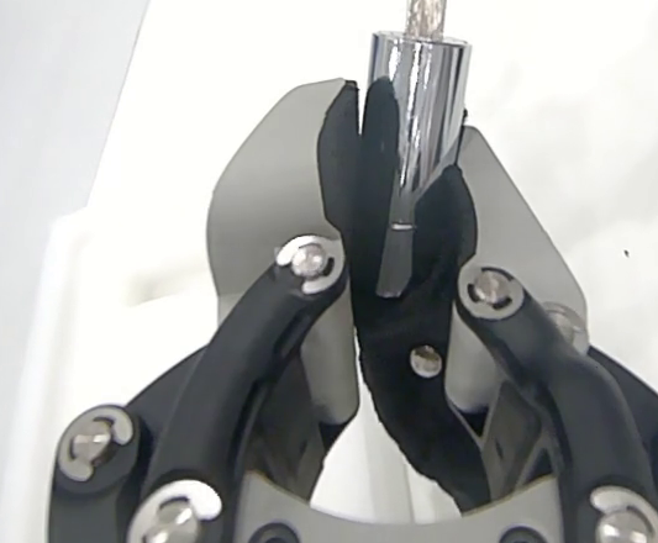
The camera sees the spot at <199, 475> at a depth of 2.9 in.
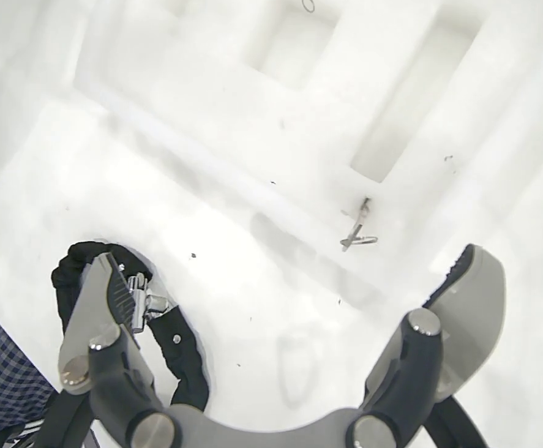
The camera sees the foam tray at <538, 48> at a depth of 5.2 in.
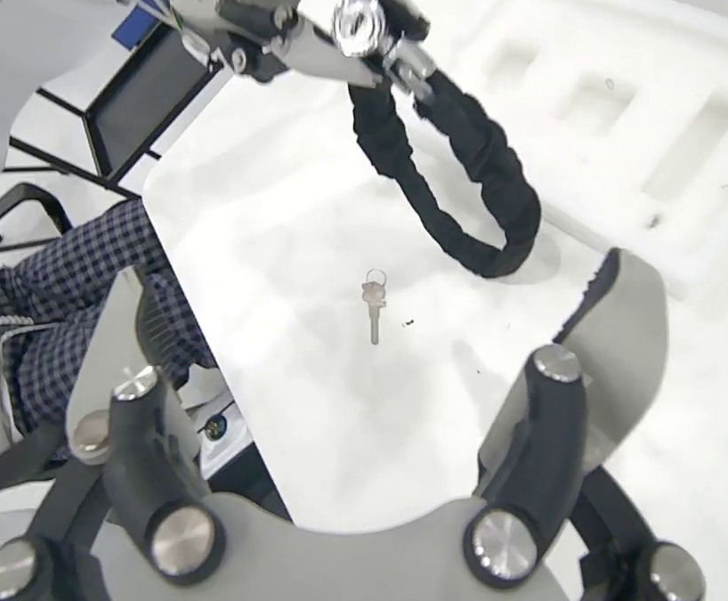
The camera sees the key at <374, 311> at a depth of 17.0 in.
